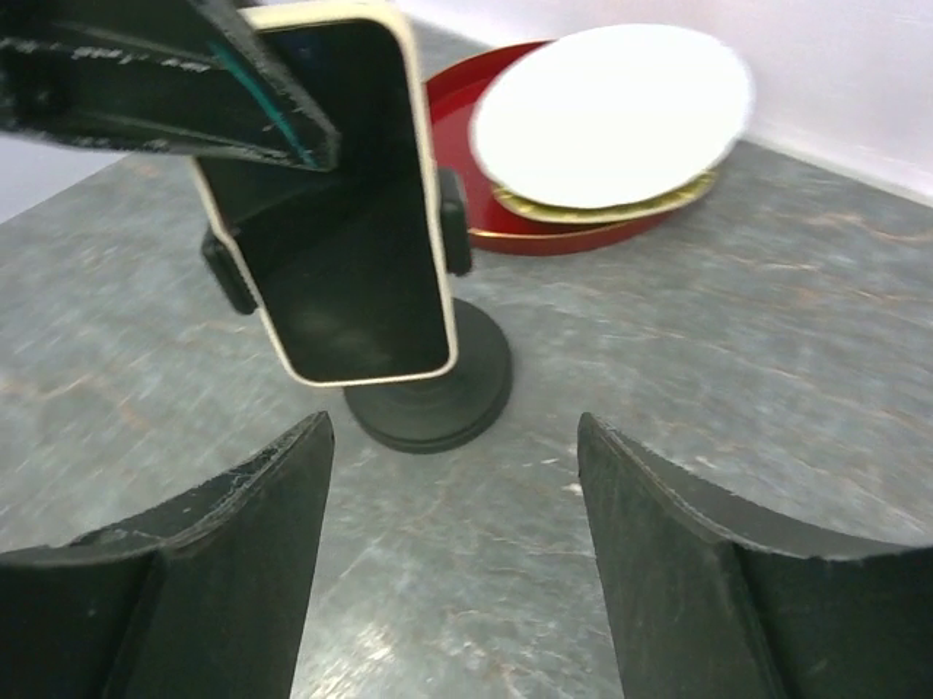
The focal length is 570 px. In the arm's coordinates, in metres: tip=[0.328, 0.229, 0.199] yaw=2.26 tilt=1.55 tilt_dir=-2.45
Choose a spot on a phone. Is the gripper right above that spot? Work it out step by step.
Phone: pixel (336, 251)
Where the gripper would land: (499, 617)
Gap right in the picture ≈ -0.043 m
Gap up in the picture ≈ 0.077 m
Picture right, in the arm's axes = (cos(yaw), sin(yaw)) = (cos(2.26), sin(2.26)) = (-0.636, 0.772)
Picture up, in the arm's axes = (-sin(yaw), cos(yaw)) = (-0.772, -0.636)
Move = gap right * picture right + gap up * picture up = -0.043 * (-0.636, 0.772) + 0.077 * (-0.772, -0.636) = (-0.032, -0.082) m
Goal = tip + move = (0.328, 0.229) + (-0.032, -0.082) = (0.296, 0.147) m
Distance to move = sqrt((-0.032)^2 + (-0.082)^2) = 0.088 m
Lined up (within 0.02 m)? 0.088 >= 0.02, so no
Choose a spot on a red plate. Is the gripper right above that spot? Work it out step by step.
Red plate: pixel (500, 232)
Where the gripper would land: (499, 617)
Gap right in the picture ≈ 0.015 m
Gap up in the picture ≈ 0.283 m
Picture right, in the arm's axes = (cos(yaw), sin(yaw)) = (cos(2.26), sin(2.26)) = (-0.636, 0.772)
Picture up, in the arm's axes = (-sin(yaw), cos(yaw)) = (-0.772, -0.636)
Move = gap right * picture right + gap up * picture up = 0.015 * (-0.636, 0.772) + 0.283 * (-0.772, -0.636) = (-0.228, -0.168) m
Goal = tip + move = (0.328, 0.229) + (-0.228, -0.168) = (0.100, 0.061) m
Distance to move = sqrt((-0.228)^2 + (-0.168)^2) = 0.283 m
Lined up (within 0.02 m)? 0.283 >= 0.02, so no
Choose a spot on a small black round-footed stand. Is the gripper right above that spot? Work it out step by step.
Small black round-footed stand: pixel (429, 415)
Where the gripper would land: (499, 617)
Gap right in the picture ≈ -0.036 m
Gap up in the picture ≈ 0.113 m
Picture right, in the arm's axes = (cos(yaw), sin(yaw)) = (cos(2.26), sin(2.26)) = (-0.636, 0.772)
Picture up, in the arm's axes = (-sin(yaw), cos(yaw)) = (-0.772, -0.636)
Move = gap right * picture right + gap up * picture up = -0.036 * (-0.636, 0.772) + 0.113 * (-0.772, -0.636) = (-0.064, -0.100) m
Goal = tip + move = (0.328, 0.229) + (-0.064, -0.100) = (0.264, 0.129) m
Distance to move = sqrt((-0.064)^2 + (-0.100)^2) = 0.119 m
Lined up (within 0.02 m)? 0.119 >= 0.02, so no
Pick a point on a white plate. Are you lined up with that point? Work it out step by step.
White plate: pixel (614, 115)
Where the gripper would land: (499, 617)
Gap right in the picture ≈ 0.116 m
Gap up in the picture ≈ 0.372 m
Picture right, in the arm's axes = (cos(yaw), sin(yaw)) = (cos(2.26), sin(2.26)) = (-0.636, 0.772)
Picture up, in the arm's axes = (-sin(yaw), cos(yaw)) = (-0.772, -0.636)
Move = gap right * picture right + gap up * picture up = 0.116 * (-0.636, 0.772) + 0.372 * (-0.772, -0.636) = (-0.361, -0.147) m
Goal = tip + move = (0.328, 0.229) + (-0.361, -0.147) = (-0.033, 0.082) m
Distance to move = sqrt((-0.361)^2 + (-0.147)^2) = 0.390 m
Lined up (within 0.02 m)? 0.390 >= 0.02, so no
